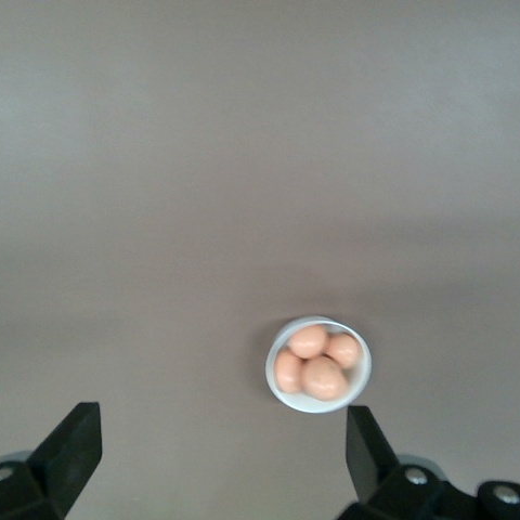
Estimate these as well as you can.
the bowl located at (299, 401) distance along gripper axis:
32.1 cm.
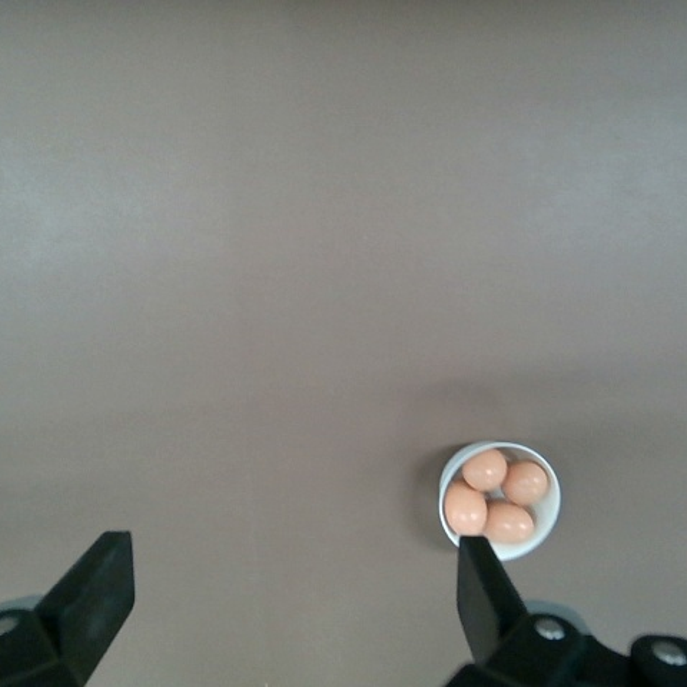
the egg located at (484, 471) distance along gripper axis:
34.7 cm.
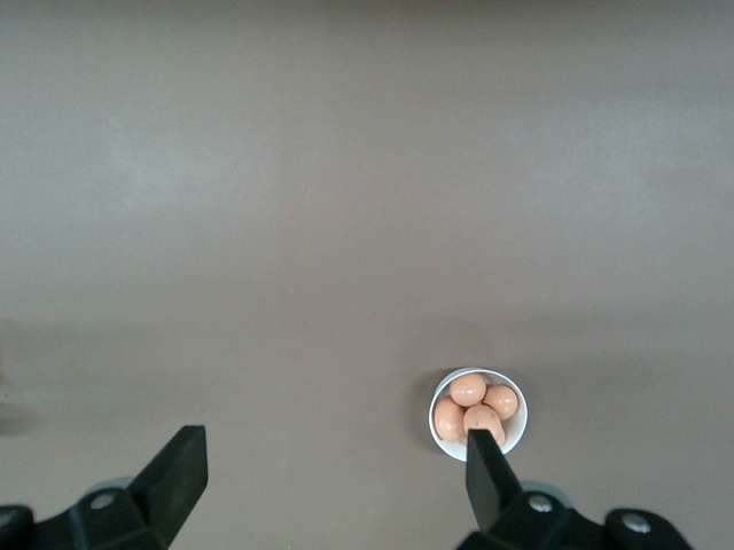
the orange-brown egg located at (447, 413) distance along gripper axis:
35.6 cm.
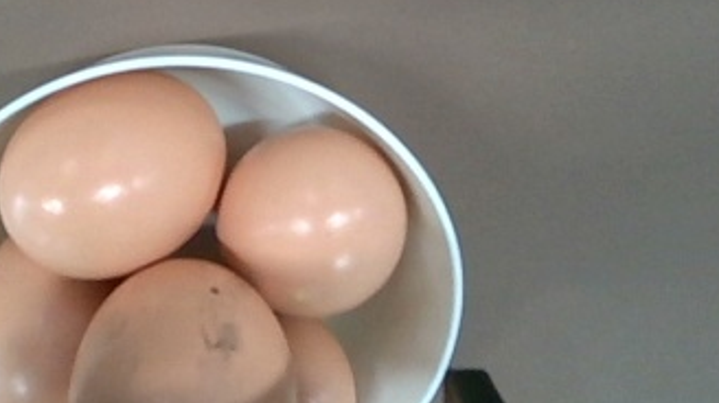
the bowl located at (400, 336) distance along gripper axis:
3.2 cm.
